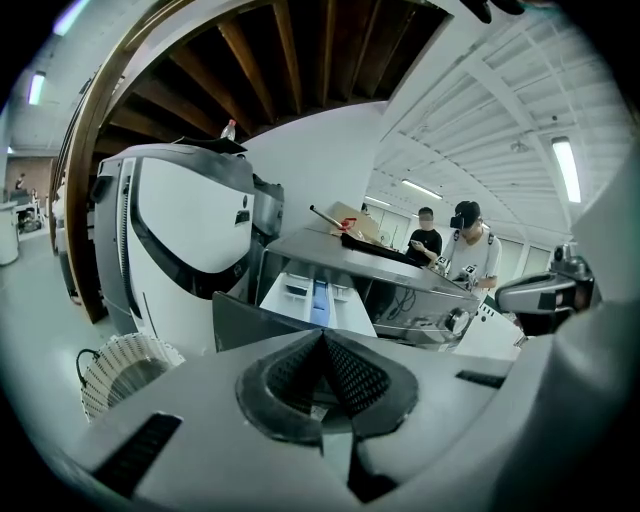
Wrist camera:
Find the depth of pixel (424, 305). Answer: 27.4 centimetres
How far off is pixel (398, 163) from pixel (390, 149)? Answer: 53.8 centimetres
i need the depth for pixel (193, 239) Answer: 36.1 centimetres
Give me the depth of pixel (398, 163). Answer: 272.5 centimetres
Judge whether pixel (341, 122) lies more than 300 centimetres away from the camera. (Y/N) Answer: N
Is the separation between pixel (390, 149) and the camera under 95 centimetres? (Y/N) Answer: N
